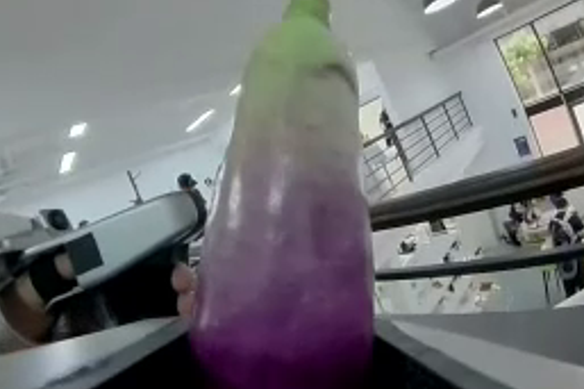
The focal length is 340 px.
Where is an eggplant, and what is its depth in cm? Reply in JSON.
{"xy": [285, 287], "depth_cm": 8.0}
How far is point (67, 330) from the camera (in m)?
0.18
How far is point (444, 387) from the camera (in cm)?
6.1
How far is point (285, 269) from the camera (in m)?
0.08
